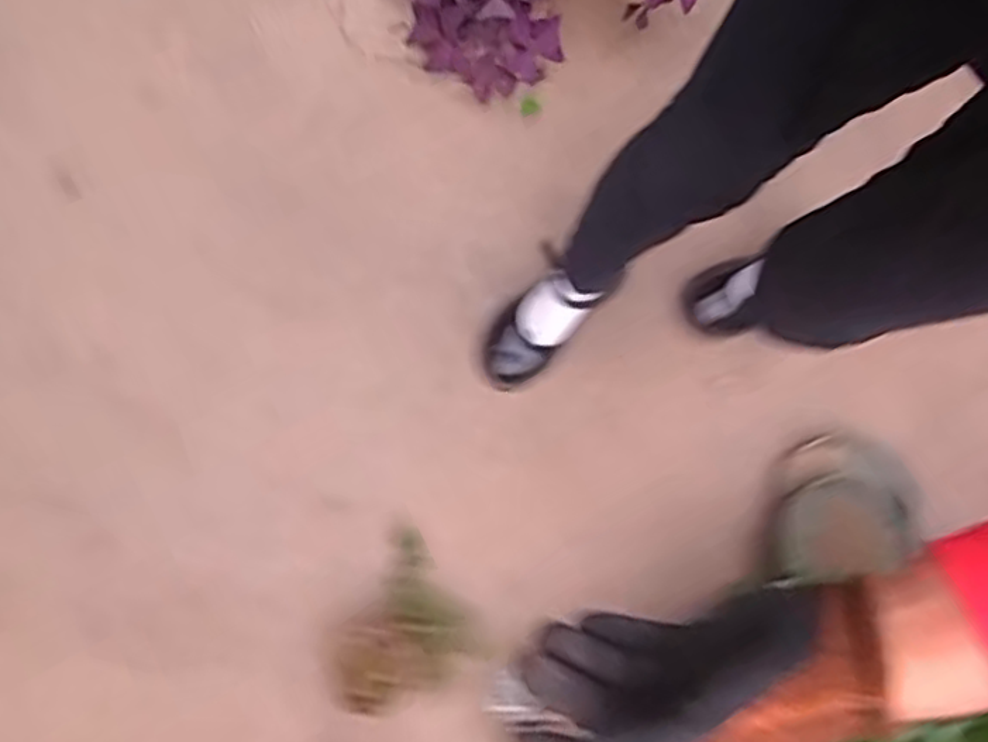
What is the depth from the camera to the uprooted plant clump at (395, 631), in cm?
112.6
